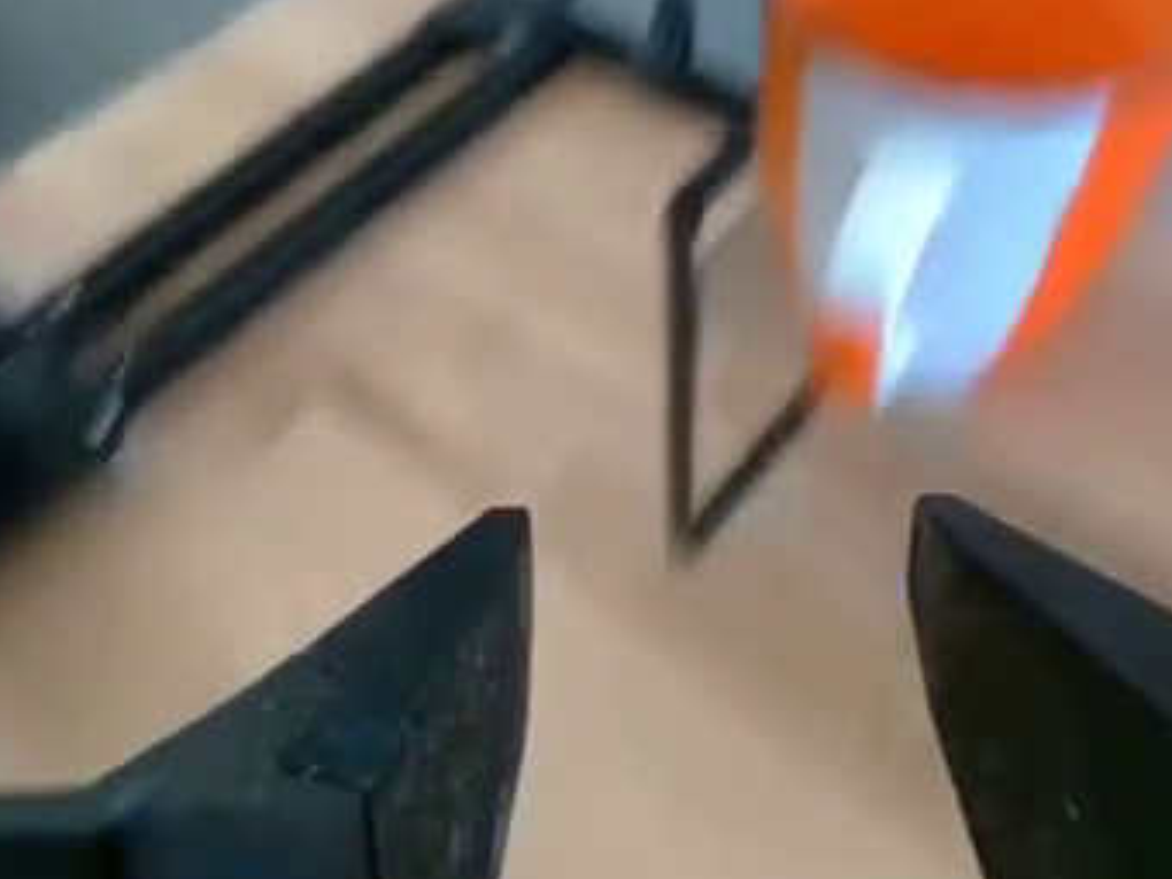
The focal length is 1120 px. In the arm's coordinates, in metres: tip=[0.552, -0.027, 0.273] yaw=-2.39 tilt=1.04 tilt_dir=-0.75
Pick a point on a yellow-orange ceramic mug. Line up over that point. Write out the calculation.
Yellow-orange ceramic mug: at (991, 1)
Where the gripper would land: below the picture
Offset right in the picture: about 0.062 m
Offset up in the picture: about 0.151 m
Picture right, in the arm's axes = (cos(yaw), sin(yaw)) = (cos(-2.39), sin(-2.39)) = (-0.731, -0.683)
Picture up, in the arm's axes = (-sin(yaw), cos(yaw)) = (0.683, -0.731)
Move = offset right * picture right + offset up * picture up = 0.062 * (-0.731, -0.683) + 0.151 * (0.683, -0.731) = (0.058, -0.153) m
New position = tip + move = (0.552, -0.027) + (0.058, -0.153) = (0.610, -0.180) m
Length of the move = sqrt(0.058^2 + (-0.153)^2) = 0.164 m
Lined up before moving (within 0.02 m)? 0.164 >= 0.02, so no
